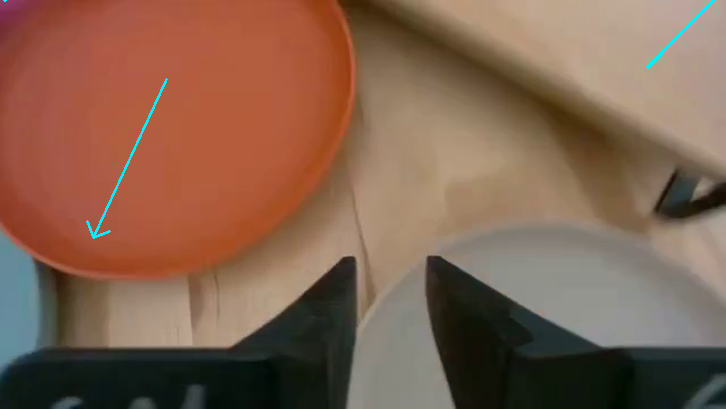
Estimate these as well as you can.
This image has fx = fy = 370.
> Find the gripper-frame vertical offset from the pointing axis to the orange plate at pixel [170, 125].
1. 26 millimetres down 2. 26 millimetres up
2
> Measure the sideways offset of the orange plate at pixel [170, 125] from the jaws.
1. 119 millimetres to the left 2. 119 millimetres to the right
1
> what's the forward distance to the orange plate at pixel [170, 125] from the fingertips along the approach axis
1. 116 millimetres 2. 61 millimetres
1
